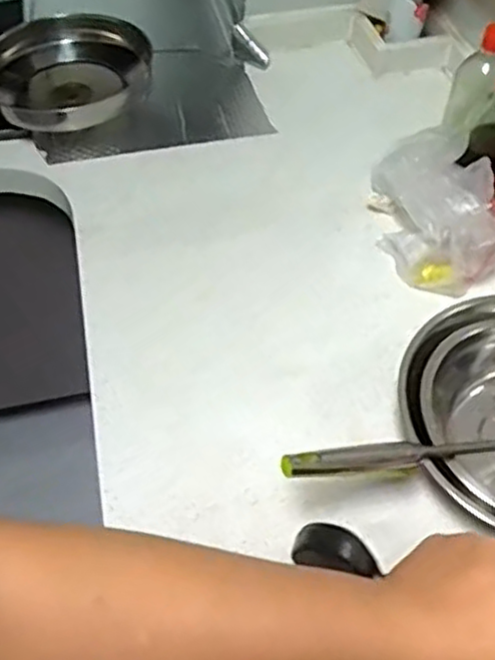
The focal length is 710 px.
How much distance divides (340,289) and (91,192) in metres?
0.339

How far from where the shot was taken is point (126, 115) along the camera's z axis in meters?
0.930

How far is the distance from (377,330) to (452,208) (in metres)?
0.148

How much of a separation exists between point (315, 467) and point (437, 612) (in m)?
0.195

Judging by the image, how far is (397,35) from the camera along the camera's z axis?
39.71 inches

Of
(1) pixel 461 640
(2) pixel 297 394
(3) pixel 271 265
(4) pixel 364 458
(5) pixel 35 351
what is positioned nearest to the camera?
(1) pixel 461 640

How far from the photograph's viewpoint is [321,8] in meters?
1.050

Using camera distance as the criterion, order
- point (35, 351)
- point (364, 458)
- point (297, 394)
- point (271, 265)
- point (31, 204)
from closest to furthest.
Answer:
1. point (364, 458)
2. point (297, 394)
3. point (271, 265)
4. point (31, 204)
5. point (35, 351)

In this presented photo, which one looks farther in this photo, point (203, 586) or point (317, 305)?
point (317, 305)

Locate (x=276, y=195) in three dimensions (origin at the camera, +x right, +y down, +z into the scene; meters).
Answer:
(0.035, -0.165, 0.861)

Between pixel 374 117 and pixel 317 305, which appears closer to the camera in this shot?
pixel 317 305

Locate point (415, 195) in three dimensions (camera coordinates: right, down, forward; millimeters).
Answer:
(181, -145, 759)

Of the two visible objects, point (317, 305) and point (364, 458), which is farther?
point (317, 305)

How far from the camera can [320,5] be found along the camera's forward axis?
1.050 m

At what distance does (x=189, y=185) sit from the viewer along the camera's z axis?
0.887 meters

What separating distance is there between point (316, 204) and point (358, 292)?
0.138 meters

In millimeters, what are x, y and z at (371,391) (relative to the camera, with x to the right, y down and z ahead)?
(125, 61, 722)

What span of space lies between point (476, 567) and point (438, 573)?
1.9 cm

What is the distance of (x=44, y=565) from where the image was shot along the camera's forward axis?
12.13 inches

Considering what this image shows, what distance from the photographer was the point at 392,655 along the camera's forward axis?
33.4 cm

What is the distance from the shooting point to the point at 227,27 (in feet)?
3.463

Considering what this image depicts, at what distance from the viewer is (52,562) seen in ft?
1.021

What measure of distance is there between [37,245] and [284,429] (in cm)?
60.8
